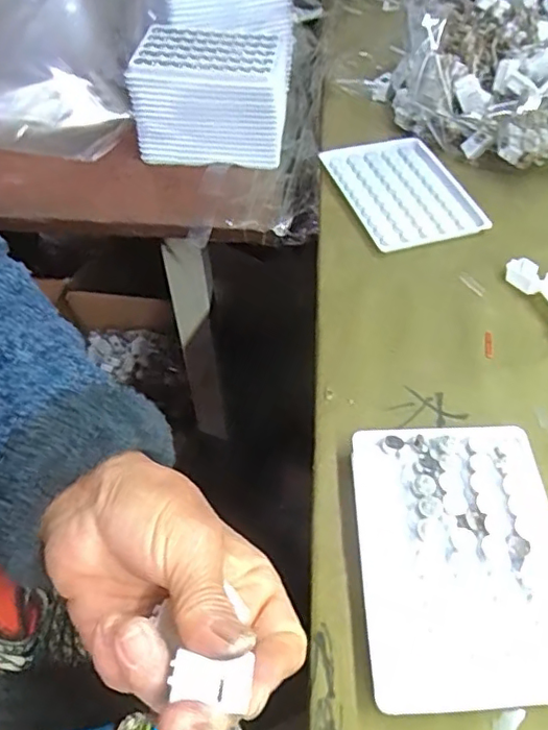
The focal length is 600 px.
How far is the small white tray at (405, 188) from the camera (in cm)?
47.9
